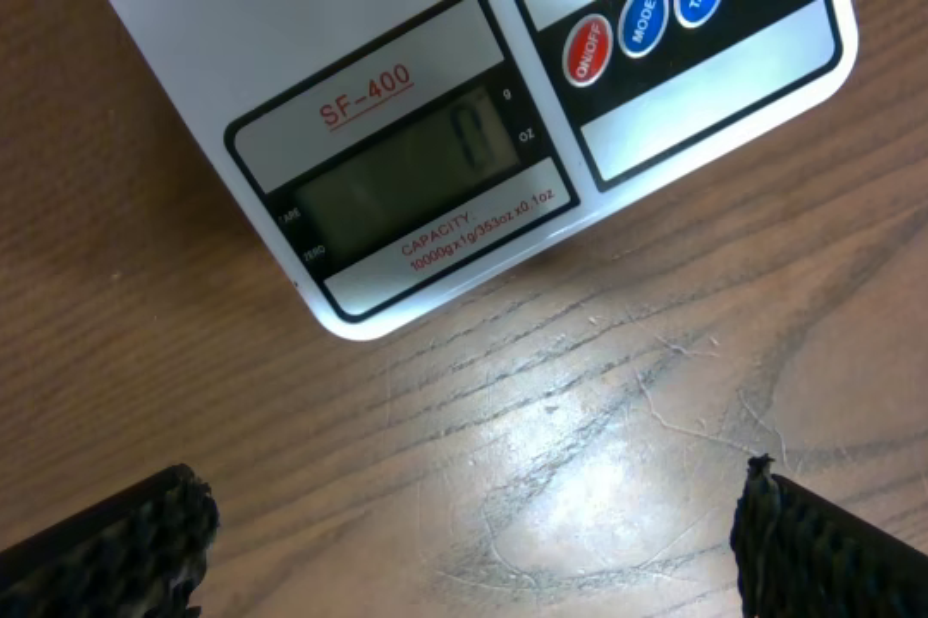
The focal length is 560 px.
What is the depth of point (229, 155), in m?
0.130
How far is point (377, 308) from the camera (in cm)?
14.5
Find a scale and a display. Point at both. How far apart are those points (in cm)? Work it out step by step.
Scale: at (427, 131), depth: about 13.2 cm
Display: at (384, 191), depth: about 13.6 cm
Offset across the image: about 1.7 cm
Depth offset = 13.6 - 13.2 = 0.4 cm
Straight-line distance = sqrt(offset across the image^2 + depth offset^2) = sqrt(1.7^2 + 0.4^2) = 1.7 cm
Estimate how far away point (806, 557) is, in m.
0.080
